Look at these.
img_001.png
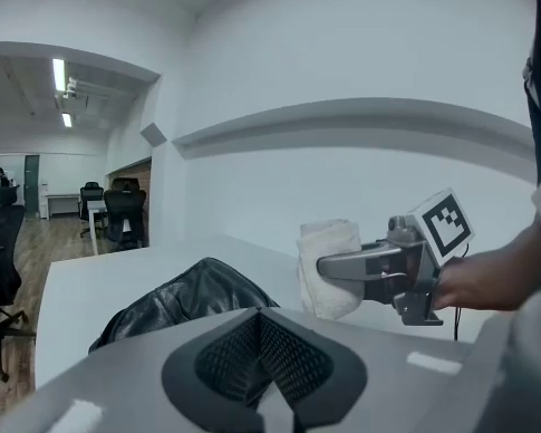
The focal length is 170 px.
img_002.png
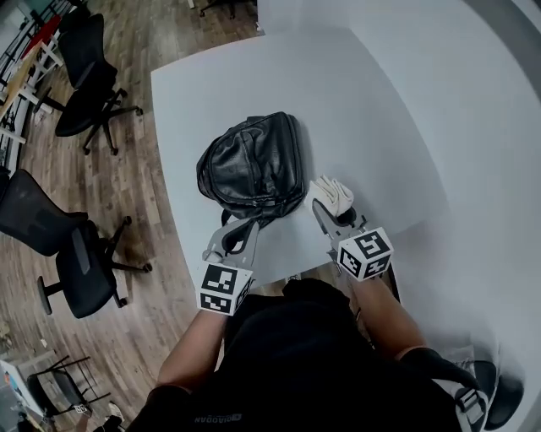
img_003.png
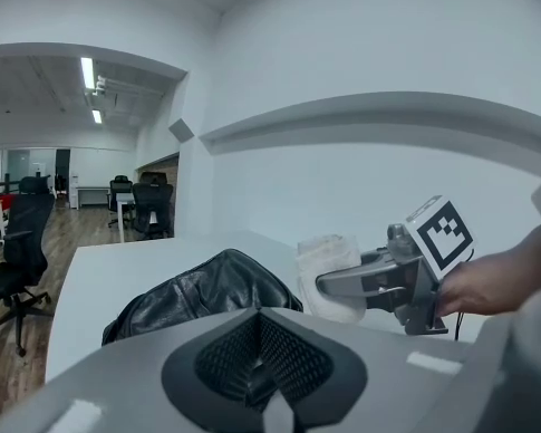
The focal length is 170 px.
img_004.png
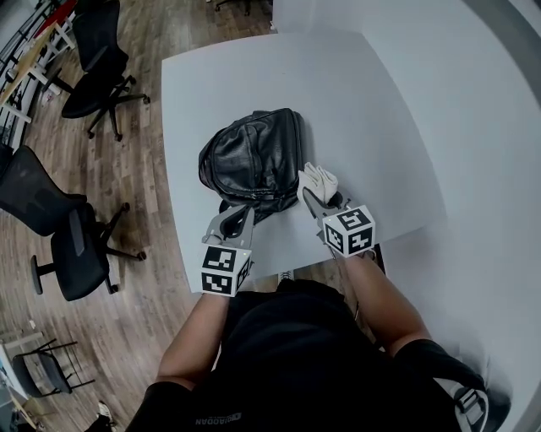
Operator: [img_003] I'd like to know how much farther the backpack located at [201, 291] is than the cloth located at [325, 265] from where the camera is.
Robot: about 8.6 cm
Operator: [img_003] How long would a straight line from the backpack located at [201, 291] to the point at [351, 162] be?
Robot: about 80.6 cm
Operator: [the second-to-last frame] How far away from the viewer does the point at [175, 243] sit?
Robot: about 71.4 cm
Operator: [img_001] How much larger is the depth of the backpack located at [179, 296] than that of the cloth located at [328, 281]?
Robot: about 9.8 cm
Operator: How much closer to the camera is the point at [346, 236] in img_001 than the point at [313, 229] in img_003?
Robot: 67.7 cm
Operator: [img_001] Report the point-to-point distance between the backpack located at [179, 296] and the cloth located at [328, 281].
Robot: about 29.6 cm
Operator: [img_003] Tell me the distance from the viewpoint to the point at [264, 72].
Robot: about 88.0 cm
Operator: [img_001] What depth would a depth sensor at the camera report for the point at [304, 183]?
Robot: about 86.7 cm
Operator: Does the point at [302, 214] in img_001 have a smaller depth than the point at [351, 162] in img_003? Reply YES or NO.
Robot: NO
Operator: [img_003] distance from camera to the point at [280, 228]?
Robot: about 103.3 cm
